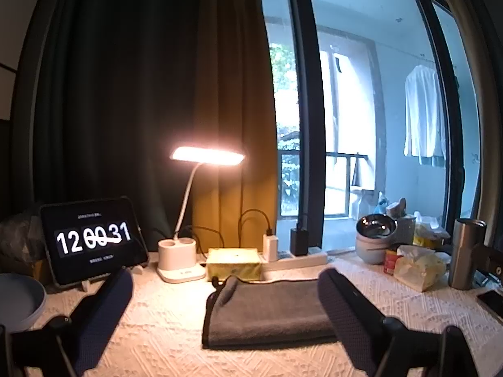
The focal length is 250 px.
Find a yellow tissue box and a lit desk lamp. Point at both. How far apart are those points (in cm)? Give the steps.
Yellow tissue box: at (233, 264), depth ~ 53.0 cm
Lit desk lamp: at (182, 266), depth ~ 57.0 cm
Offset in the image plane ~ 11.9 cm
Depth offset = 57.0 - 53.0 = 4.0 cm
Distance = sqrt(offset in the image plane**2 + depth offset**2) = sqrt(11.9**2 + 4.0**2) = 12.6 cm
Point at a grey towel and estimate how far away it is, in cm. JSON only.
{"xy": [265, 313], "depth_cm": 39.2}
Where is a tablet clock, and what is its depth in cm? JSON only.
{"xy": [92, 241], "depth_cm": 50.5}
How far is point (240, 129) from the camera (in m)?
0.599
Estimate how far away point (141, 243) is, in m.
0.600
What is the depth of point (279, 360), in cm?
28.4
